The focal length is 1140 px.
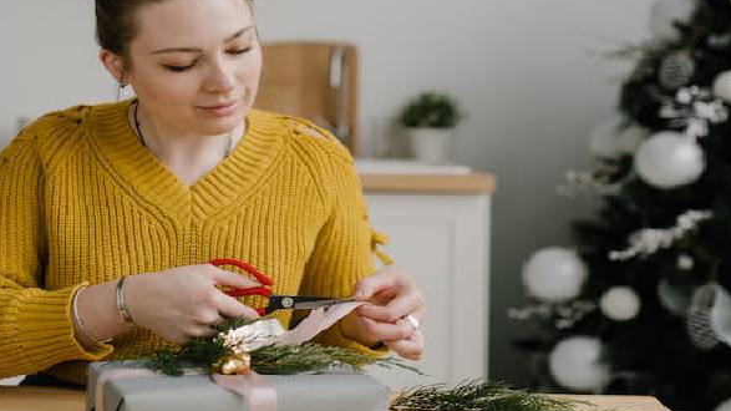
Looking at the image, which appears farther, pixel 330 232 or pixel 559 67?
pixel 559 67

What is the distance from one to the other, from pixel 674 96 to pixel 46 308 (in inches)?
71.3

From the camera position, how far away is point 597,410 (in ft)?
3.90

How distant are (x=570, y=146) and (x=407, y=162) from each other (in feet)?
1.76

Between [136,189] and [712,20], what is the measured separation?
168 cm

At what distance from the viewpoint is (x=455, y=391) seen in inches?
46.1

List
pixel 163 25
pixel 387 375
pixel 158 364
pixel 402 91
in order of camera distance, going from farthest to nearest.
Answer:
pixel 402 91, pixel 387 375, pixel 163 25, pixel 158 364

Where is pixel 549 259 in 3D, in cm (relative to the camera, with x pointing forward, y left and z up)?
(276, -43, -13)

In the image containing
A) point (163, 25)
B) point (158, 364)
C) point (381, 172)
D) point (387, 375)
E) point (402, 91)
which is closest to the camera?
point (158, 364)

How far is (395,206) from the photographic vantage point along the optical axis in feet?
9.46

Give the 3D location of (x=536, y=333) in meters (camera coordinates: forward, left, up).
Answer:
(3.43, -0.50, -0.37)

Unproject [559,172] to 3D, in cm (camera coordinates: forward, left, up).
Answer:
(349, -58, 10)

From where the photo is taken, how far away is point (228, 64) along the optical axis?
134cm

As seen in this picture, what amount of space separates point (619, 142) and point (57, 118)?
163 cm

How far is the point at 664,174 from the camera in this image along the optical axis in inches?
99.4

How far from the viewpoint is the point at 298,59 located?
11.0ft

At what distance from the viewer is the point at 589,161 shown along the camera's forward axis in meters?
3.43

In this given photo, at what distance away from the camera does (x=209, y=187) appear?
56.1 inches

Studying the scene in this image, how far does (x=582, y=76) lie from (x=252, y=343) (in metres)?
2.58

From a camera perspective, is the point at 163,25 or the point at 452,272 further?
the point at 452,272

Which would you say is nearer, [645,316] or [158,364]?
[158,364]

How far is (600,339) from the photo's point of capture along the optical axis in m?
2.76

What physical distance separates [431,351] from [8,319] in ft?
5.89
